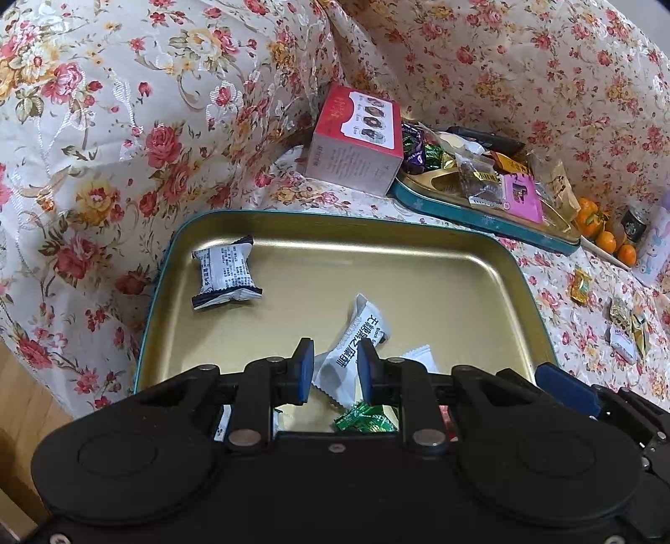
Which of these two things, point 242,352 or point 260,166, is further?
point 260,166

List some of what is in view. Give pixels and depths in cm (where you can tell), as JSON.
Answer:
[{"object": "gold tin tray", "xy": [377, 272], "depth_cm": 27.6}, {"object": "long white packet", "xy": [360, 335]}, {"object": "green candy", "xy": [364, 421], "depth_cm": 18.2}]

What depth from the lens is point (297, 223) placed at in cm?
26.6

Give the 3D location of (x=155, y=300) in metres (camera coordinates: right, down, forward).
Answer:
(-0.118, 0.018, 0.178)

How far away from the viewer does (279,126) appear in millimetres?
299

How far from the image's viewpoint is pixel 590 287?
1.081ft

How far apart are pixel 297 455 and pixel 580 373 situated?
1.096 ft

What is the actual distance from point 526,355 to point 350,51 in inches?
16.54

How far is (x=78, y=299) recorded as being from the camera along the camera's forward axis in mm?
124

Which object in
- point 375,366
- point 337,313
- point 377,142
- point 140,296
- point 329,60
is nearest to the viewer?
point 375,366

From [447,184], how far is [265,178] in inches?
8.22

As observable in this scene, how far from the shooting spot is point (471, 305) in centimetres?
27.4

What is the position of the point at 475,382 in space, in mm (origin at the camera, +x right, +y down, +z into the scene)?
(41, 33, 84)

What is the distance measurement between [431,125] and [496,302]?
32.4cm

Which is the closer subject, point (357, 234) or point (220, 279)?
point (220, 279)

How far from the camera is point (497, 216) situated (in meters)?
0.34

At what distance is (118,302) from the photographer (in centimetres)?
16.7

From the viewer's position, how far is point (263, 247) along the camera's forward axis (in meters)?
0.27
